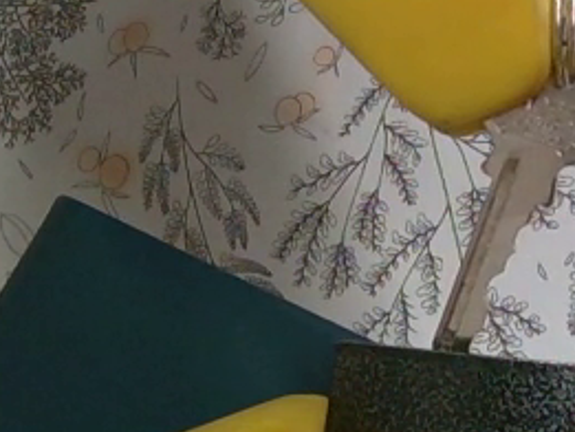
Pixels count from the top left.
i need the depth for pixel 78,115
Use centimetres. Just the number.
29.9
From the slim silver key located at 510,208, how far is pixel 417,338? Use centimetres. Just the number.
14.2
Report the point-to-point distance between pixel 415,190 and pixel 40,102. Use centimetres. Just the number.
13.8
